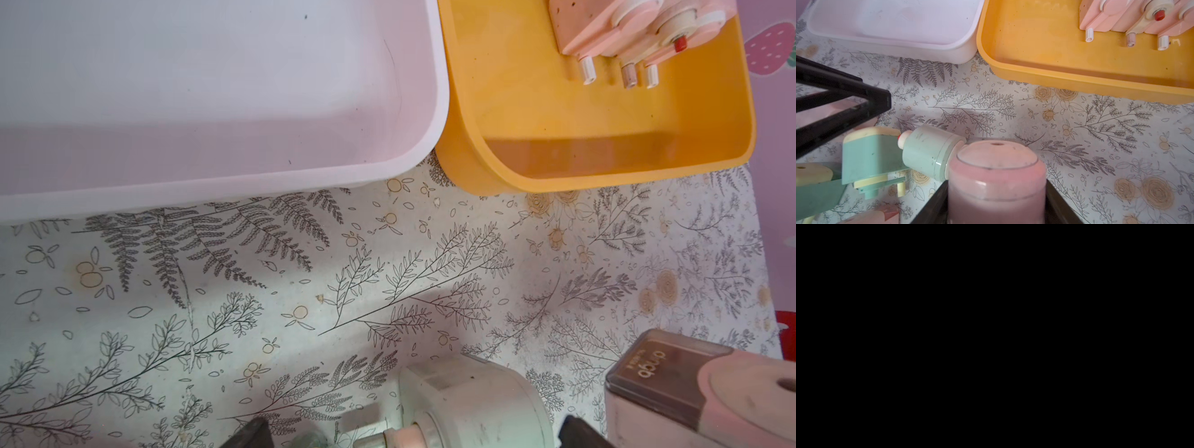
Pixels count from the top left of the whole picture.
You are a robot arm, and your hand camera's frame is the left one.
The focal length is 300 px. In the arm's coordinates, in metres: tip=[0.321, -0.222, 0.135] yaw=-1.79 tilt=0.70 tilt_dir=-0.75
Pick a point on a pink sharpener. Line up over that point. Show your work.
Pink sharpener: pixel (770, 407)
Spot straight below the gripper: (354, 354)
Error right in the image ~ 0.142 m
Error up in the image ~ -0.005 m
Image right, in the arm's axes = (cos(yaw), sin(yaw)) = (cos(-1.79), sin(-1.79)) = (-0.217, -0.976)
Image up, in the arm's axes = (-sin(yaw), cos(yaw)) = (0.976, -0.217)
Move = error right * image right + error up * image up = 0.142 * (-0.217, -0.976) + (-0.005) * (0.976, -0.217) = (-0.036, -0.138) m
Target = tip + move = (0.321, -0.222) + (-0.036, -0.138) = (0.285, -0.360) m
Distance to move = sqrt((-0.036)**2 + (-0.138)**2) = 0.143 m
Lined up to begin with (within 0.02 m)? 0.143 >= 0.02, so no
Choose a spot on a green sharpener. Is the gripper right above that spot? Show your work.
Green sharpener: pixel (471, 426)
Spot straight below the gripper: (354, 354)
Error right in the image ~ 0.042 m
Error up in the image ~ -0.021 m
Image right, in the arm's axes = (cos(yaw), sin(yaw)) = (cos(-1.79), sin(-1.79)) = (-0.217, -0.976)
Image up, in the arm's axes = (-sin(yaw), cos(yaw)) = (0.976, -0.217)
Move = error right * image right + error up * image up = 0.042 * (-0.217, -0.976) + (-0.021) * (0.976, -0.217) = (-0.030, -0.036) m
Target = tip + move = (0.321, -0.222) + (-0.030, -0.036) = (0.291, -0.258) m
Distance to move = sqrt((-0.030)**2 + (-0.036)**2) = 0.047 m
Lined up (within 0.02 m)? 0.047 >= 0.02, so no
